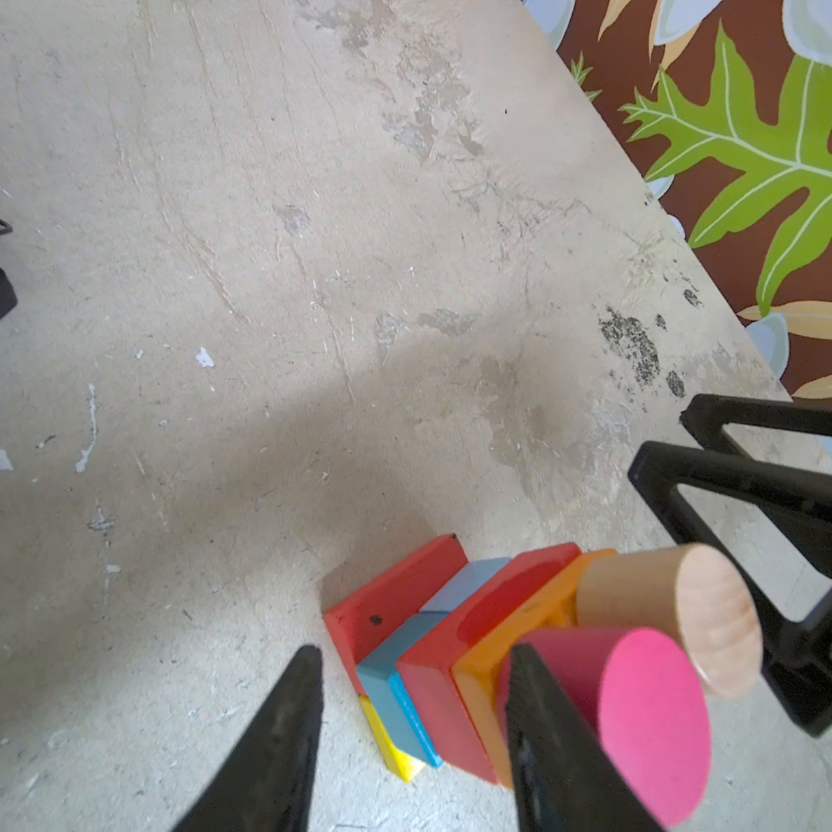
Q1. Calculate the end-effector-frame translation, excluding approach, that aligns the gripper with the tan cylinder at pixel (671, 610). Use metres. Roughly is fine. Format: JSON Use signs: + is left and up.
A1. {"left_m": -0.05, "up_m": 0.01}

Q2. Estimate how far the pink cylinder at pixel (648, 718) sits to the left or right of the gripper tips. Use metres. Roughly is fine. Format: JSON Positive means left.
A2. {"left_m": -0.04}

